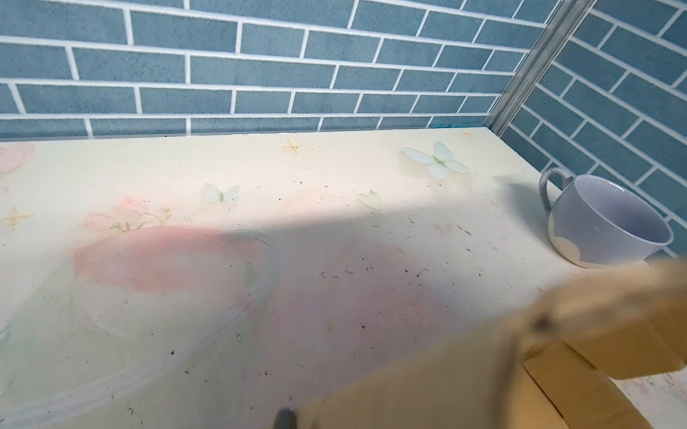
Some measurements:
Query: Compute the depth of the surface at (x=16, y=191) in camera coordinates.
(A) 8.6 centimeters
(B) 15.7 centimeters
(C) 28.8 centimeters
(D) 52.9 centimeters
Result: C
Query: What depth would a depth sensor at the camera report for the surface at (x=337, y=2)?
(A) 45.2 centimeters
(B) 10.7 centimeters
(C) 17.3 centimeters
(D) 27.9 centimeters
Result: A
Query: Tell me how far it is between the surface at (x=16, y=191) and the surface at (x=159, y=122).
(A) 4.1 centimeters
(B) 18.9 centimeters
(C) 11.3 centimeters
(D) 6.8 centimeters
Result: B
